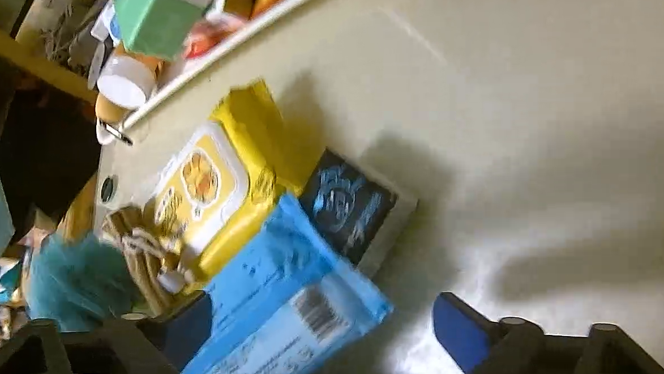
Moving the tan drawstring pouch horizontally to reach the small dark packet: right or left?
right
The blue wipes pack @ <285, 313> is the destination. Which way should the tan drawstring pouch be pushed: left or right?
right
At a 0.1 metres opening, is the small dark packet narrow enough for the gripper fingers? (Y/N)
Y
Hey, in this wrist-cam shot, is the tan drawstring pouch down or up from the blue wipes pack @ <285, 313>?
up
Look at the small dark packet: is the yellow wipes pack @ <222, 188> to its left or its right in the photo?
left
